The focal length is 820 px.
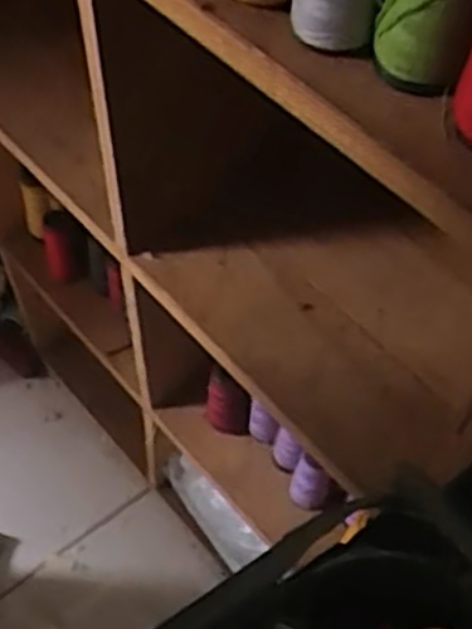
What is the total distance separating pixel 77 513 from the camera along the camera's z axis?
1.264 metres

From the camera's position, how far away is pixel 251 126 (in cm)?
62.3

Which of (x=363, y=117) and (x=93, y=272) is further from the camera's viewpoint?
(x=93, y=272)

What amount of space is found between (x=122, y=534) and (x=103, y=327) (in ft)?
1.248

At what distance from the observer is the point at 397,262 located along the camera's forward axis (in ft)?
2.414

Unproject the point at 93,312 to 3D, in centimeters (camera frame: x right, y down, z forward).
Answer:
(-18.4, -0.2, 105.5)

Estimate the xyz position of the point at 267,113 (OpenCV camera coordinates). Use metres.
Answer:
(0.022, -0.144, 0.605)

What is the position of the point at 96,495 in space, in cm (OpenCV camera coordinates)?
(-22.2, 28.7, 128.1)

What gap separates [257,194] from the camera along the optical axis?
69.5cm

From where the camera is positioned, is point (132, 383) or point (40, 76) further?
point (132, 383)

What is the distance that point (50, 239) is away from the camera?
106.5 centimetres

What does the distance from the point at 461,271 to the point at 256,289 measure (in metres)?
0.176

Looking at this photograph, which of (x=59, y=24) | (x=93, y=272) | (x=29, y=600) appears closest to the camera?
(x=59, y=24)

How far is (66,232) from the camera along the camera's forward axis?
1040 mm

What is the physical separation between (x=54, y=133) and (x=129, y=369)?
1.038 ft

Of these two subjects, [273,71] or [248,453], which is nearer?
[273,71]

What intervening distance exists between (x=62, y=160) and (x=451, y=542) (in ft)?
1.700

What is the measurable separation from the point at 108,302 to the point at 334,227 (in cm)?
40.5

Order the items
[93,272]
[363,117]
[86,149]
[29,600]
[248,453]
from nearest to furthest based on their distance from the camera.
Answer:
[363,117] → [86,149] → [248,453] → [93,272] → [29,600]

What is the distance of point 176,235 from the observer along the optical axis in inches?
29.75

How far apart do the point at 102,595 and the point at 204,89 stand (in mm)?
843

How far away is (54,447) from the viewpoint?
1.338 meters

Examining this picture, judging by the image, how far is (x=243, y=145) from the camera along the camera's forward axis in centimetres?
64.6
